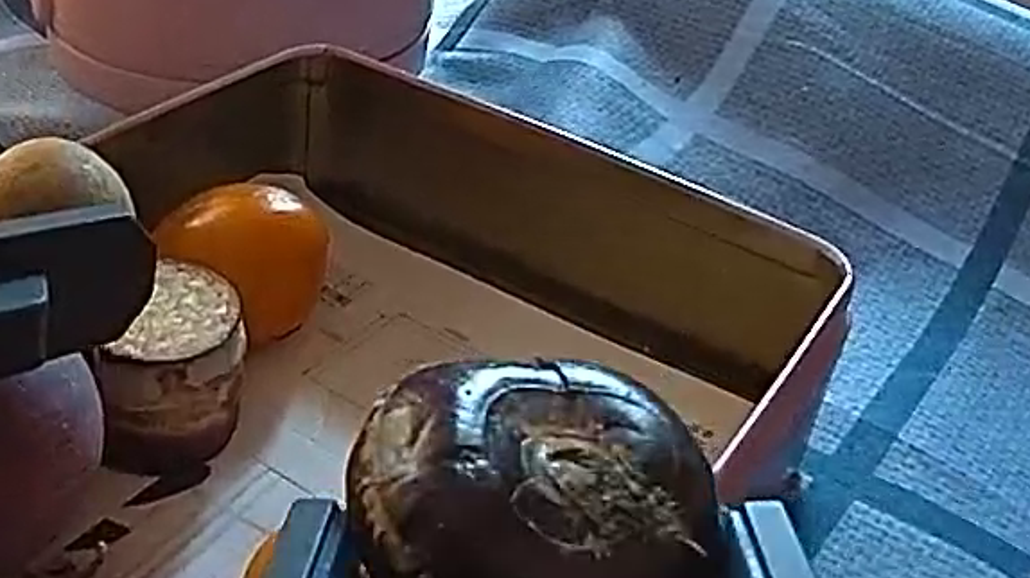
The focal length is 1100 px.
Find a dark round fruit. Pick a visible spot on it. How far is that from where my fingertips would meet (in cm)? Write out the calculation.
Where the fingertips would meet: pixel (538, 548), depth ≈ 12.9 cm
Dark round fruit: pixel (537, 528), depth ≈ 10.7 cm
Forward = object depth − fingertip depth = 10.7 − 12.9 = -2.2 cm
Right of the fingertips ≈ 0.0 cm
Down from the fingertips ≈ -0.8 cm
Distance = √(forward² + right² + down²) = √((-2.2)² + 0.0² + (-0.8)²) = 2.3 cm
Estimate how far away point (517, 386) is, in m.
0.12
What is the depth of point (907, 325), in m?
0.29
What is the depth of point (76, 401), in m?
0.17
